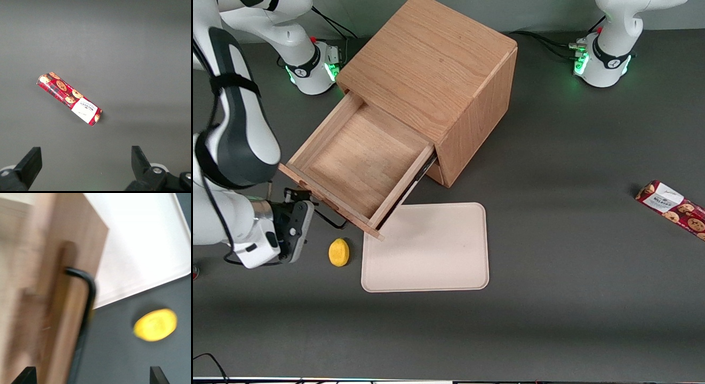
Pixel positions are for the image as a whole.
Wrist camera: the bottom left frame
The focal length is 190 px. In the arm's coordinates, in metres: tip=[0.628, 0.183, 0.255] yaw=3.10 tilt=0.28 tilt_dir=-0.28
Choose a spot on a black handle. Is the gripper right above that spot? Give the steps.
Black handle: at (88, 305)
Spot straight below the gripper: (134, 320)
Gap right in the image ≈ -0.006 m
Gap up in the image ≈ 0.051 m
Image right, in the arm's axes = (cos(yaw), sin(yaw)) = (cos(3.10), sin(3.10)) = (-0.999, 0.042)
Image up, in the arm's axes = (-sin(yaw), cos(yaw)) = (-0.042, -0.999)
Move = gap right · image right + gap up · image up = -0.006 · (-0.999, 0.042) + 0.051 · (-0.042, -0.999) = (0.004, -0.051) m
New position = tip + move = (0.628, 0.183) + (0.004, -0.051) = (0.632, 0.132) m
Length of the move = √(0.004² + (-0.051)²) = 0.051 m
Lined up (within 0.02 m)? 0.051 ≥ 0.02, so no
